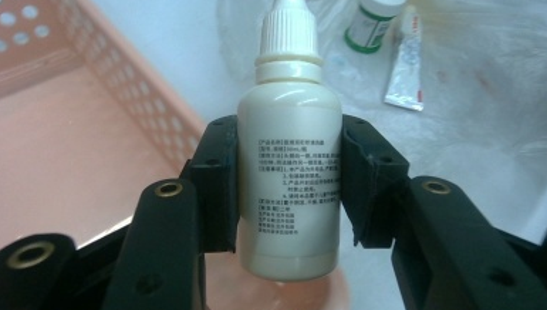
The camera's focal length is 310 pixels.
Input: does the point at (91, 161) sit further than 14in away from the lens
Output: no
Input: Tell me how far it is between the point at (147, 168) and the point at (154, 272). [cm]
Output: approximately 17.5cm
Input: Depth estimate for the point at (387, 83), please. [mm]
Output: approximately 290mm
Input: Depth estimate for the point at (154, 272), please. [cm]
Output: approximately 5.3cm
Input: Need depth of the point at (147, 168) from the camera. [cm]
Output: approximately 21.4cm
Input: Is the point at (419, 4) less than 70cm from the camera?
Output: yes
